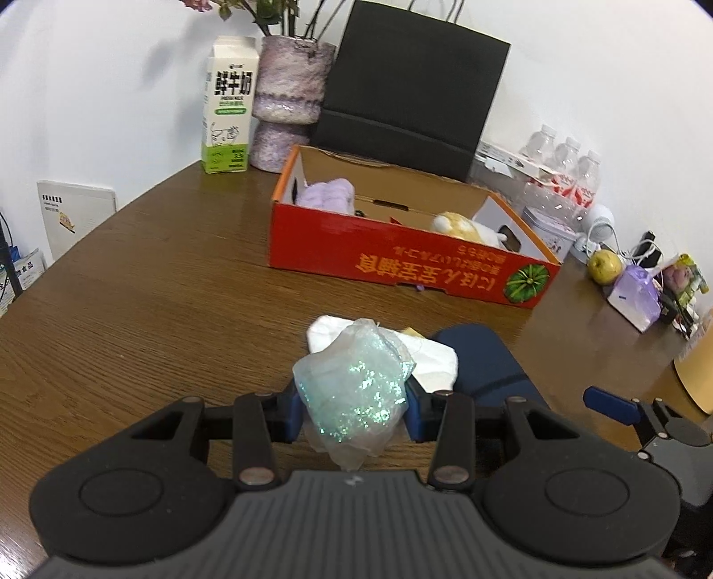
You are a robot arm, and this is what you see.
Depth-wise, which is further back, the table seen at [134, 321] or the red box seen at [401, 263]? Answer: The farther one is the red box.
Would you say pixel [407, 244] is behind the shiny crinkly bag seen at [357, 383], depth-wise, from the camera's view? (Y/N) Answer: Y.
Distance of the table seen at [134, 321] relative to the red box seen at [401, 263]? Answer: Looks like 24.9 cm.
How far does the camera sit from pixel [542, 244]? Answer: It's roughly 37.4 cm from the lens.
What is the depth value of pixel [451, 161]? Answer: I'd say 48.7 cm.
